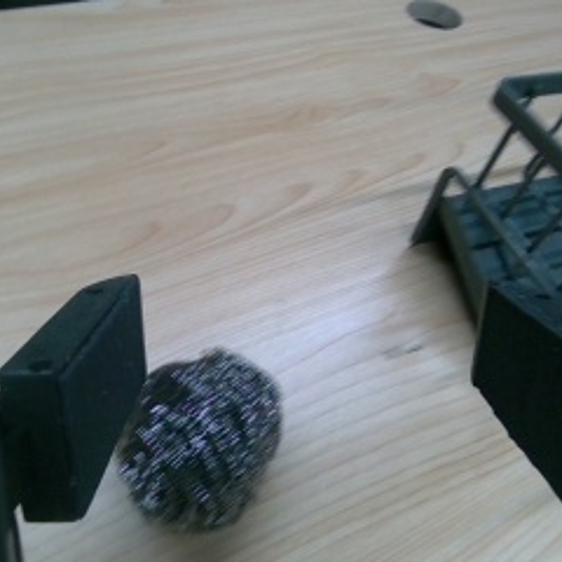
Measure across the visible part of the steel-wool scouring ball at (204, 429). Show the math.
Real span ~ 6.0 cm
Endpoints: (164, 523), (236, 355)
Apparent span = sqrt((236 - 164)**2 + (523 - 355)**2) = 183 px
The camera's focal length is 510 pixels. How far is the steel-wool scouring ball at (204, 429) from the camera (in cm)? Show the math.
Depth = focal length * real span / apparent span = 510 * 6.0 / 183 = 16.7 cm
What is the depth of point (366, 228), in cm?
28.6
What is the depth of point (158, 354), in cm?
22.9
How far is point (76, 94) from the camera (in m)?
0.327
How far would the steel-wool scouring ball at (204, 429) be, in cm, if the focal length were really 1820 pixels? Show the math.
Depth = focal length * real span / apparent span = 1820 * 6.0 / 183 = 59.7 cm
